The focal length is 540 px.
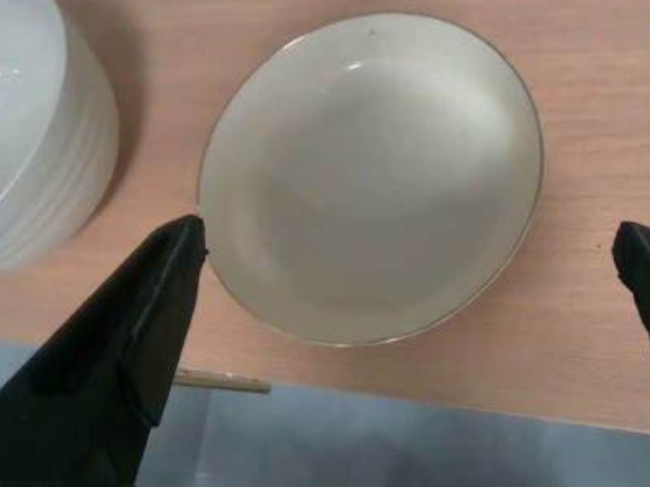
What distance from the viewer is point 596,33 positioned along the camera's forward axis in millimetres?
227

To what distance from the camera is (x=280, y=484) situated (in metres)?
1.00

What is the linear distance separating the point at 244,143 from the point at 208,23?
106 mm

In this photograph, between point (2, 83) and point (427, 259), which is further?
point (2, 83)

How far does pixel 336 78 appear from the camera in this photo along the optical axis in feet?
0.84

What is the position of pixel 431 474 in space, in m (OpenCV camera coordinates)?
(0.185, 0.399, 0.907)

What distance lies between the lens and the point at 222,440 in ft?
3.47

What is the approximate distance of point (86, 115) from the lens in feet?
0.81

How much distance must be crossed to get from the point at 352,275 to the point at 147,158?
0.487 feet

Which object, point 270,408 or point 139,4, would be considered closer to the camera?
point 139,4

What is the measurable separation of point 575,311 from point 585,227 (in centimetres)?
3.5

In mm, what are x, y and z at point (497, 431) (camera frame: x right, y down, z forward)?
(295, 321, 886)

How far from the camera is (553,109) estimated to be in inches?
8.94

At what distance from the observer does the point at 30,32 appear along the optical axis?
0.973 feet

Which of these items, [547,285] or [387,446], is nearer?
[547,285]

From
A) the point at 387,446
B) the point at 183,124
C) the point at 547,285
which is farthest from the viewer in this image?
the point at 387,446

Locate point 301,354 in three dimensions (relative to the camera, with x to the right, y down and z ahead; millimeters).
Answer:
(-10, 50, 244)

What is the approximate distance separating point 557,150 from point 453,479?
0.81 metres

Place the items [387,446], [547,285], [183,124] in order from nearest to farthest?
1. [547,285]
2. [183,124]
3. [387,446]

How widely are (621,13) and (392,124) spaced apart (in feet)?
0.37

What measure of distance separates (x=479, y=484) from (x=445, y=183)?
0.80 metres

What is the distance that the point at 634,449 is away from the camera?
0.81m

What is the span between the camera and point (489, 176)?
8.67 inches
